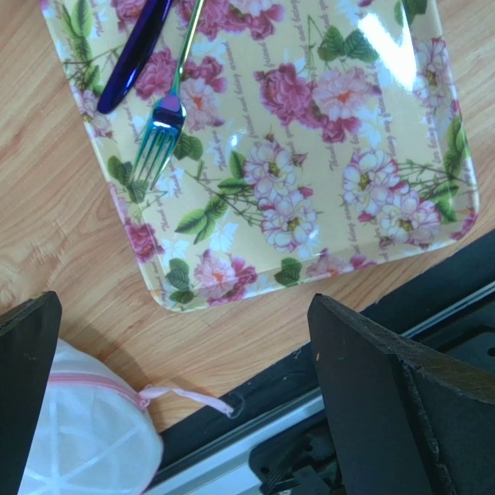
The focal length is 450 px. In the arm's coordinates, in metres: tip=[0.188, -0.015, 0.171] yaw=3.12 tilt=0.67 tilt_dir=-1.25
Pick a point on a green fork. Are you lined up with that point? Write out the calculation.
Green fork: pixel (160, 139)
Where the gripper would land, going straight down: (248, 222)
Offset right in the image ~ -0.060 m
Offset up in the image ~ 0.053 m
Image right, in the arm's axes = (cos(yaw), sin(yaw)) = (cos(3.12), sin(3.12)) = (-1.000, 0.022)
Image up, in the arm's axes = (-sin(yaw), cos(yaw)) = (-0.022, -1.000)
Move = offset right * image right + offset up * image up = -0.060 * (-1.000, 0.022) + 0.053 * (-0.022, -1.000) = (0.059, -0.054) m
Target = tip + move = (0.188, -0.015) + (0.059, -0.054) = (0.247, -0.069) m
Distance to move = sqrt(0.059**2 + (-0.054)**2) = 0.080 m
Lined up (within 0.02 m)? 0.080 >= 0.02, so no
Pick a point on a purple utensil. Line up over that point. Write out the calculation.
Purple utensil: pixel (123, 83)
Where the gripper would land, going straight down: (248, 222)
Offset right in the image ~ -0.084 m
Offset up in the image ~ 0.089 m
Image right, in the arm's axes = (cos(yaw), sin(yaw)) = (cos(3.12), sin(3.12)) = (-1.000, 0.022)
Image up, in the arm's axes = (-sin(yaw), cos(yaw)) = (-0.022, -1.000)
Move = offset right * image right + offset up * image up = -0.084 * (-1.000, 0.022) + 0.089 * (-0.022, -1.000) = (0.082, -0.091) m
Target = tip + move = (0.188, -0.015) + (0.082, -0.091) = (0.270, -0.106) m
Distance to move = sqrt(0.082**2 + (-0.091)**2) = 0.122 m
Lined up before the move (within 0.02 m)? 0.122 >= 0.02, so no
